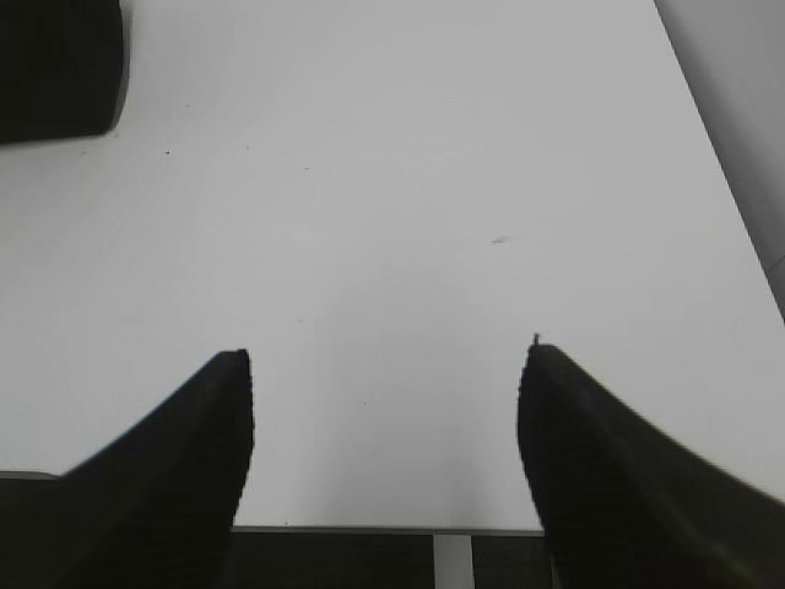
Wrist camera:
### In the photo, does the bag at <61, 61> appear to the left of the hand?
Yes.

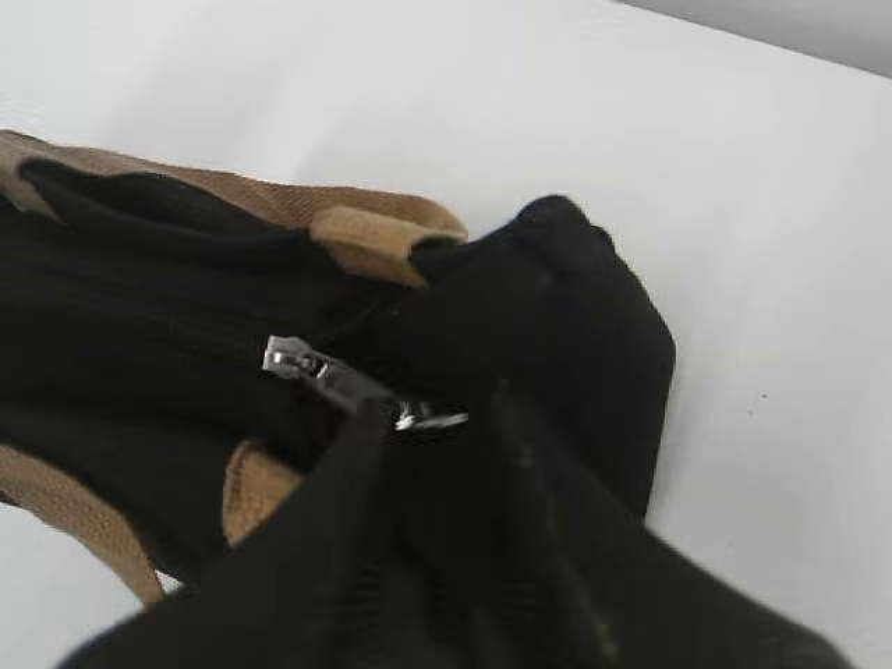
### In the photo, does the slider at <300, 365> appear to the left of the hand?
Yes.

